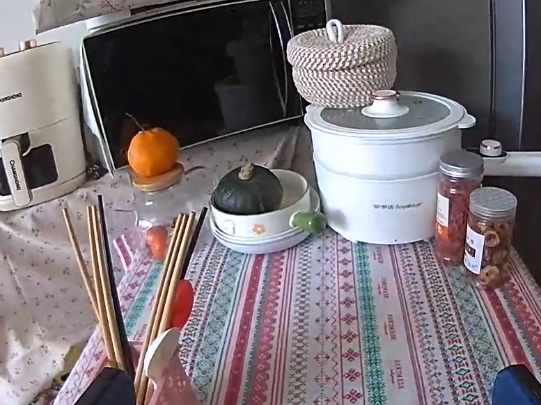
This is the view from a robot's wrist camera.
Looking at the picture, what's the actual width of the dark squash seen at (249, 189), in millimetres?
99 mm
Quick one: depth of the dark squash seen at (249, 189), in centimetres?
60.1 cm
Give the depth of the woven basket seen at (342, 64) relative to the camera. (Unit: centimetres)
54.7 cm
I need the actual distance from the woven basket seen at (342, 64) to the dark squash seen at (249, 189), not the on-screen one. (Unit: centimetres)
21.9 cm
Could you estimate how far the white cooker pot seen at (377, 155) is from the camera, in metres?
0.524 m
